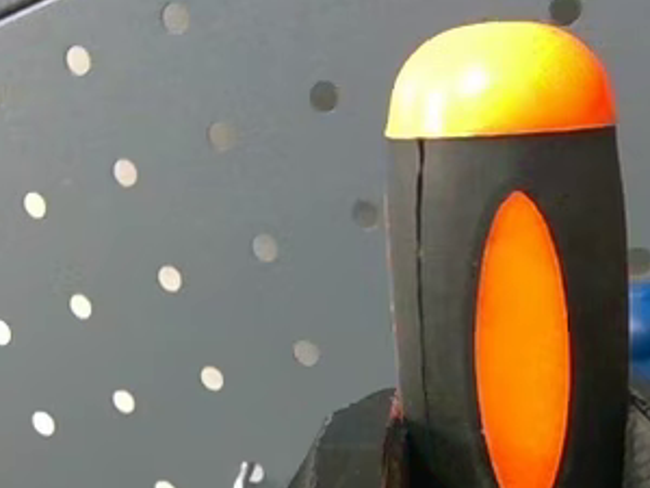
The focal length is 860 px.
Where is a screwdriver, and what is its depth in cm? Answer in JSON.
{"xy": [503, 196], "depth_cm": 8.1}
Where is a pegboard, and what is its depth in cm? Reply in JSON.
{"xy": [66, 261], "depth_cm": 19.9}
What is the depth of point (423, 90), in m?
0.082
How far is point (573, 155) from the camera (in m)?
0.081
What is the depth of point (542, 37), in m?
0.082
